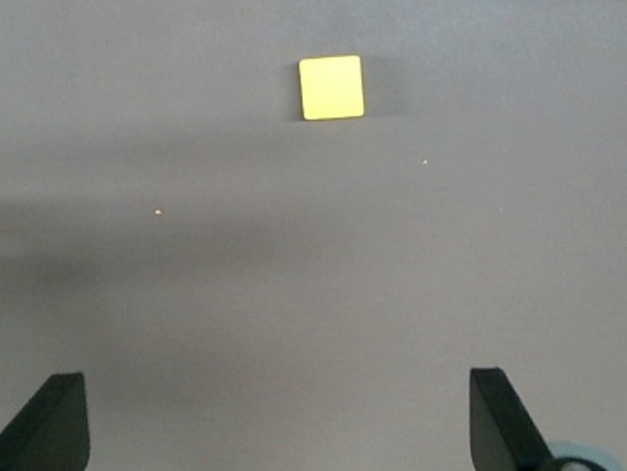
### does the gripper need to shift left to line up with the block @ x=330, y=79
No.

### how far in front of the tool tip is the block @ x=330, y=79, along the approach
37.7 centimetres.

